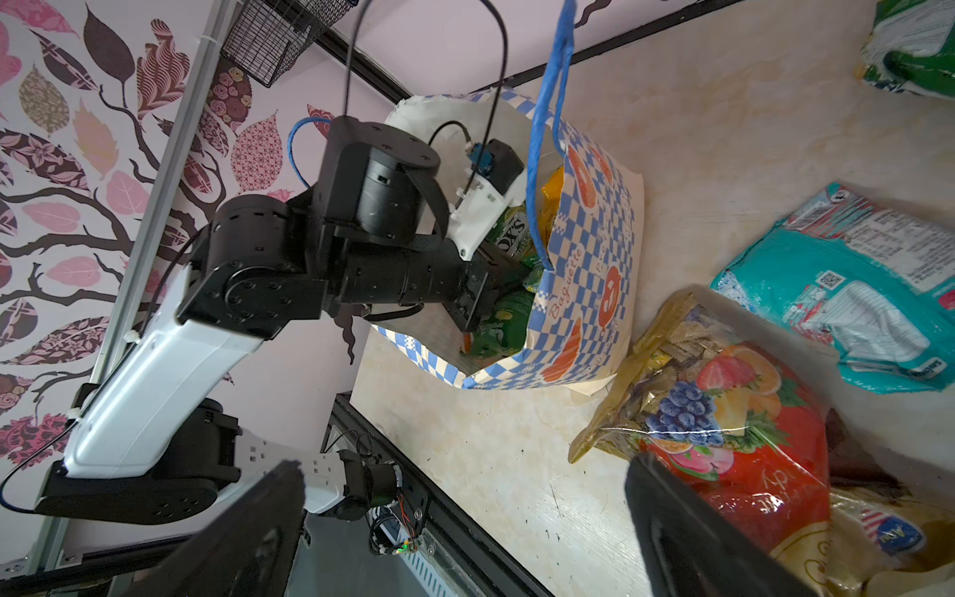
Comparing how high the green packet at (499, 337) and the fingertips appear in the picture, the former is higher.
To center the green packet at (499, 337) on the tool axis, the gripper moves 3 cm right and 10 cm down.
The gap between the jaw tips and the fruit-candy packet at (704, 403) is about 27 cm.
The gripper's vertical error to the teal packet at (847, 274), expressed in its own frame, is 2 cm down.
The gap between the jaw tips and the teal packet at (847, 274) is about 35 cm.
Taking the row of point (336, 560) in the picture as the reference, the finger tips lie above it.
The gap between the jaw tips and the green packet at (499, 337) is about 24 cm.
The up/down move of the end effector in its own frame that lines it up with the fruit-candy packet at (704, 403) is 11 cm down.
